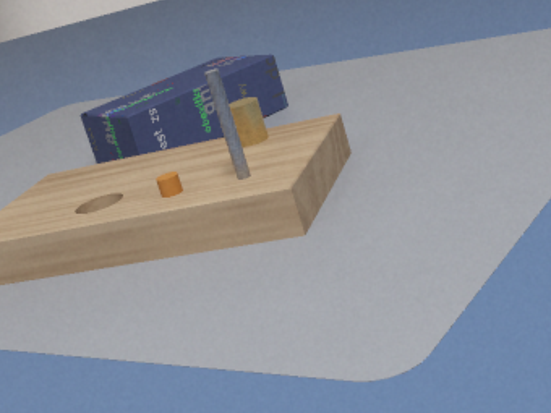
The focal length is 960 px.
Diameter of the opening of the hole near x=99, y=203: 1.7 cm
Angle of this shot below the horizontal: 18°
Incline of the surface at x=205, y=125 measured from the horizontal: 90°
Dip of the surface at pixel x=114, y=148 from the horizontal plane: 90°
